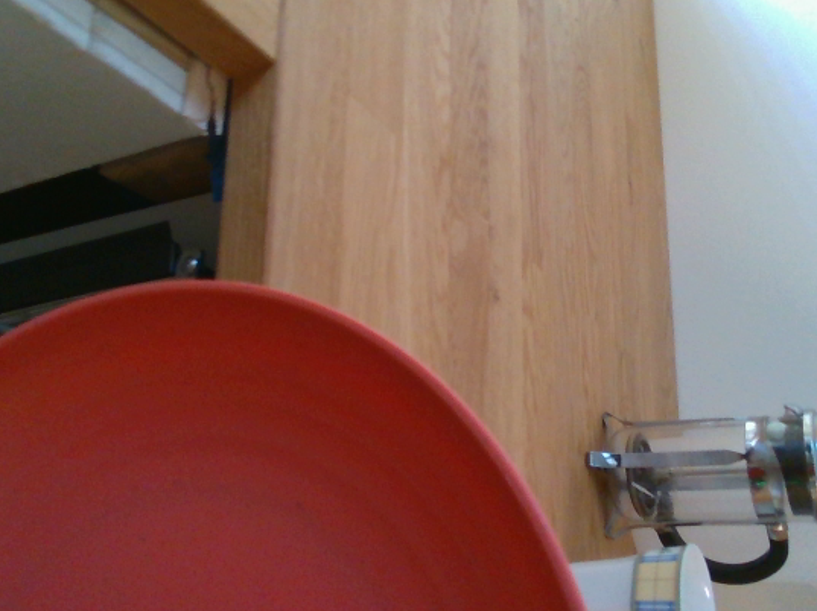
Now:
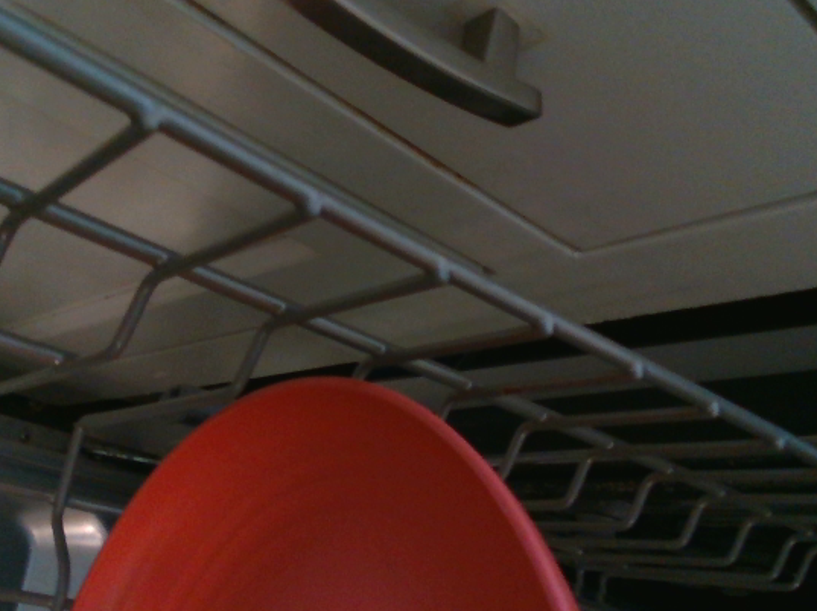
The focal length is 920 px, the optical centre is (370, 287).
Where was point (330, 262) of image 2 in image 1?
out of view
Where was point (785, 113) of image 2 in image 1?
out of view
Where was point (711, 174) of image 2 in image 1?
out of view
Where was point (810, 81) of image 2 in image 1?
out of view
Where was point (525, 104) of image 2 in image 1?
out of view
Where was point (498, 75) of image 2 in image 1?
out of view
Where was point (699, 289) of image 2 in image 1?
out of view
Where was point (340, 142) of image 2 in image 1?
out of view
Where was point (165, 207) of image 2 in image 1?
out of view
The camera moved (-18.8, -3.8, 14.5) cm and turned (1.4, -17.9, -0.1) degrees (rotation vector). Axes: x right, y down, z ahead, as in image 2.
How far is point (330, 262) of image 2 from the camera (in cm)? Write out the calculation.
Match in image 1: out of view, so can't triangulate
Estimated depth ≈ 39.1 cm
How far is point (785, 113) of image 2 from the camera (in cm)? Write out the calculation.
Match in image 1: out of view, so can't triangulate
Estimated depth ≈ 25.1 cm
